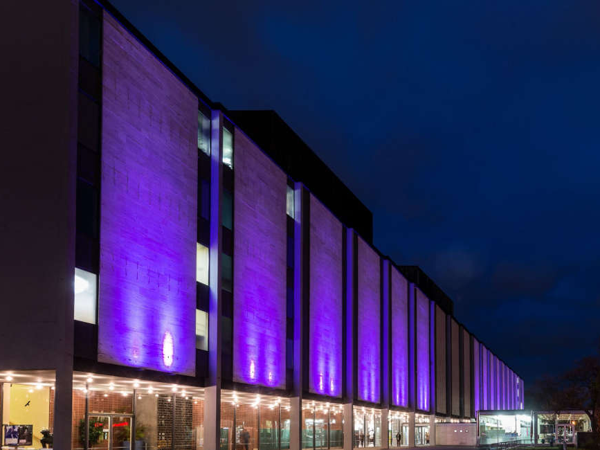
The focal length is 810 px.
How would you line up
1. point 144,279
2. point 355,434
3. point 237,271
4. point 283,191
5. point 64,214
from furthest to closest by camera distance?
point 355,434, point 283,191, point 237,271, point 144,279, point 64,214

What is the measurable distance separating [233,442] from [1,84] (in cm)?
2380

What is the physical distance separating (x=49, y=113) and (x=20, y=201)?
328 centimetres

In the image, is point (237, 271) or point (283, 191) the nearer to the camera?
point (237, 271)

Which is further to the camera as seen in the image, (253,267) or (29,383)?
(253,267)

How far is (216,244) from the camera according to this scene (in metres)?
40.6

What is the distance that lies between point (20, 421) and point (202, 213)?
42.8 ft

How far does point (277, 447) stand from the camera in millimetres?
50574

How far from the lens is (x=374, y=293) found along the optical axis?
7383 centimetres

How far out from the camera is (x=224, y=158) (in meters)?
42.8

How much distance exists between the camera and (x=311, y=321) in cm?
5559

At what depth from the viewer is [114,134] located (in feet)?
104

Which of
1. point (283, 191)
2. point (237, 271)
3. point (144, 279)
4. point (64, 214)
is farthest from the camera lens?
point (283, 191)

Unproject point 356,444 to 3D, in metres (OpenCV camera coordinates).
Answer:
(4.69, 18.32, 67.84)

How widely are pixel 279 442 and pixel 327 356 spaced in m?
9.52

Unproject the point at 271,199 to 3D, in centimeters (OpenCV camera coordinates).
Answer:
(-173, -154, 4958)

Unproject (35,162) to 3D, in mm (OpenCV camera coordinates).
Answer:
(-9322, -2209, 28693)

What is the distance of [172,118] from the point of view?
36980 millimetres

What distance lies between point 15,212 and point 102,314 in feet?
15.9

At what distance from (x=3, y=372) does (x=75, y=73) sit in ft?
35.5

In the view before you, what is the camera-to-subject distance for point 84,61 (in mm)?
30121

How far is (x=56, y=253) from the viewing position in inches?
1103

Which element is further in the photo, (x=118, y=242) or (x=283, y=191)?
(x=283, y=191)
